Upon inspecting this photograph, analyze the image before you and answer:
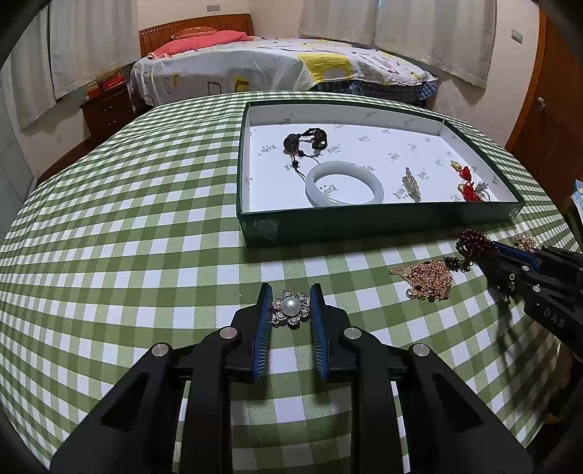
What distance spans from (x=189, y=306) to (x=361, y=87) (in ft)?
2.614

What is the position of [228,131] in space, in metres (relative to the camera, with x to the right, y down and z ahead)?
(-0.083, -0.136, 0.266)

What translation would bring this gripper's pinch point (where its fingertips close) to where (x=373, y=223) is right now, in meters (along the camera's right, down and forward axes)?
(0.056, -0.043, 0.016)

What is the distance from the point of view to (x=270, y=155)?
22.5cm

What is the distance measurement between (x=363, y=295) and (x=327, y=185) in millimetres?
105

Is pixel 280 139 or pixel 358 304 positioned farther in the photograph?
pixel 280 139

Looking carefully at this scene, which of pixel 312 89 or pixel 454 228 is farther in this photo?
pixel 312 89

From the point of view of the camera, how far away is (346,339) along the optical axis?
0.232ft

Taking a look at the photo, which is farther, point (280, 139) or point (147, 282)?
point (280, 139)

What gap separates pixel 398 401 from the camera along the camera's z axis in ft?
0.293

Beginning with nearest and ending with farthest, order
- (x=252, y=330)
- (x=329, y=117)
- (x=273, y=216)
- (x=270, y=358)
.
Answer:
(x=252, y=330)
(x=270, y=358)
(x=273, y=216)
(x=329, y=117)

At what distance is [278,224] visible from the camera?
0.134 m

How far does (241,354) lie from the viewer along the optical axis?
0.219 ft

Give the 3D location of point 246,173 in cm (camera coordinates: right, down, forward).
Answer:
(-3.8, -5.3, 18.4)

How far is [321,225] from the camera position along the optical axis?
0.140m

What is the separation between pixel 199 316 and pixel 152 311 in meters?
0.035

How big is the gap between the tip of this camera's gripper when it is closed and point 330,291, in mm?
25

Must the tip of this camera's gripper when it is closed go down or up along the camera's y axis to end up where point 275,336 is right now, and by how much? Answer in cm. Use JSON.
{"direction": "down", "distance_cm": 2.1}

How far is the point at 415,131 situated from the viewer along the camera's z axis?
0.986 ft

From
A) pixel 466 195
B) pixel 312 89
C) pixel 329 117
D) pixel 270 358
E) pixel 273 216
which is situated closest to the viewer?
pixel 270 358

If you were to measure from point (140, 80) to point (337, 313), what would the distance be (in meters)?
2.131

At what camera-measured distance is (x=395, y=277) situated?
141 mm

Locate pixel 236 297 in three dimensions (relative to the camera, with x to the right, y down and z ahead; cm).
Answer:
(-3.3, 3.8, 13.0)

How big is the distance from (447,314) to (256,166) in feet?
0.682

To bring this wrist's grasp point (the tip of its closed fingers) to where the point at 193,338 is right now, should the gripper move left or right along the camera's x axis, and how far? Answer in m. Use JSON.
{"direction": "left", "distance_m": 0.056}

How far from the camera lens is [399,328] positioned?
0.118 metres

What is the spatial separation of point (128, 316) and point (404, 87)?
50.83 inches
